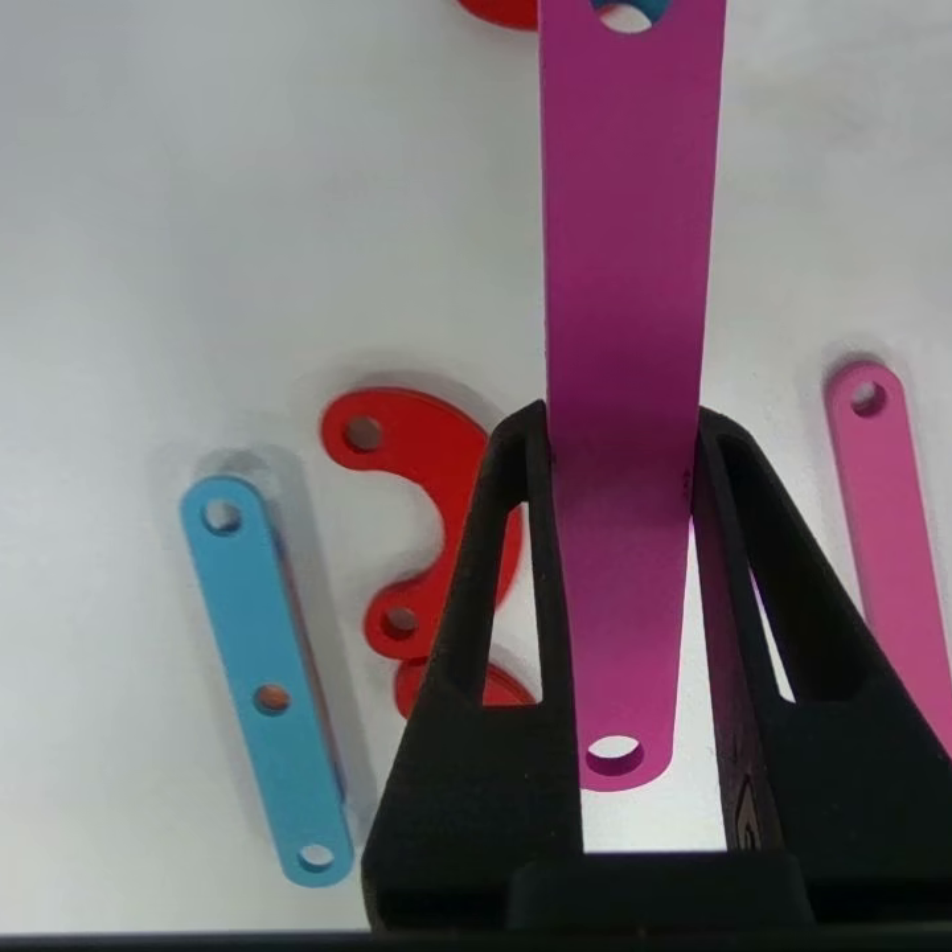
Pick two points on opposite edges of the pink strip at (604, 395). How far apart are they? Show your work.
Actual span ≈ 2.1 cm
Edge pixels: (548, 395), (698, 395)
Span in the image = 698 − 548 = 150 px
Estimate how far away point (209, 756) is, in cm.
23.6
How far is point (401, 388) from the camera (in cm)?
20.9
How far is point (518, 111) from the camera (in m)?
0.194
